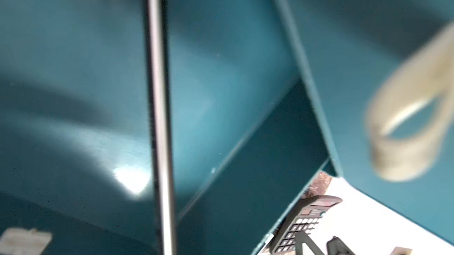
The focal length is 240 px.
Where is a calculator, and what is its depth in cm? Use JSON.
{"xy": [309, 209], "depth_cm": 43.3}
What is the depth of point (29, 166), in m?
0.109
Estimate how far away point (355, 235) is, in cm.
56.3
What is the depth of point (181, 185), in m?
0.161
